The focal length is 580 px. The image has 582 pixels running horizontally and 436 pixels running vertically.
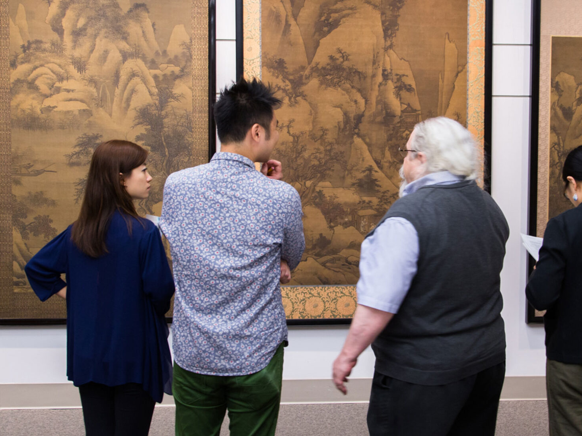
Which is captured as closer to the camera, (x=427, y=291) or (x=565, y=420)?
(x=427, y=291)

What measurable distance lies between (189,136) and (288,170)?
57 cm

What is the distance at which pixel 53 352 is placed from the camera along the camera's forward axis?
11.2 feet

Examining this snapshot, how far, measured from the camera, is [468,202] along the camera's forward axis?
1.50 metres

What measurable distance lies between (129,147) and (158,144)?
1295 millimetres

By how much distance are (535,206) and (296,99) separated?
1468mm

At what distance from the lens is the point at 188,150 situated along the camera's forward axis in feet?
10.7

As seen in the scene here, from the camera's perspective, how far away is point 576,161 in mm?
1872

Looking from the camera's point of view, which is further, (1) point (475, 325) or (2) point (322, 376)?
(2) point (322, 376)

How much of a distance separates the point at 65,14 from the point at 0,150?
2.64 ft

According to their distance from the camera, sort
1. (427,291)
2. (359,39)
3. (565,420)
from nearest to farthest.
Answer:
(427,291) → (565,420) → (359,39)

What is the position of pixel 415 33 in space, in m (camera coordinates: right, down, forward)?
(0.69, -1.02, 3.15)

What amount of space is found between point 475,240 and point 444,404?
1.43 ft

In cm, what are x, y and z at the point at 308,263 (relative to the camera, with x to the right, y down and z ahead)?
(11, 26, 327)

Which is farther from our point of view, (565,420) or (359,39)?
(359,39)

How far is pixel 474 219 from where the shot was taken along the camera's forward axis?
1.49m

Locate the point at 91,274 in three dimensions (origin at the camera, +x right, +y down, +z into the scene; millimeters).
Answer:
(-621, 178, 1902)

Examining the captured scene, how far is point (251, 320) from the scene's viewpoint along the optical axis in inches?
66.0

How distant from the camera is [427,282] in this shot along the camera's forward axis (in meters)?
1.46

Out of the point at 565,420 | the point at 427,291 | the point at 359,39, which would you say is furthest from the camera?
the point at 359,39

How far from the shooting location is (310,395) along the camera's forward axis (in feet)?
11.0

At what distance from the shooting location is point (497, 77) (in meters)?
3.18

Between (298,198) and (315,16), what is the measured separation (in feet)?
5.75
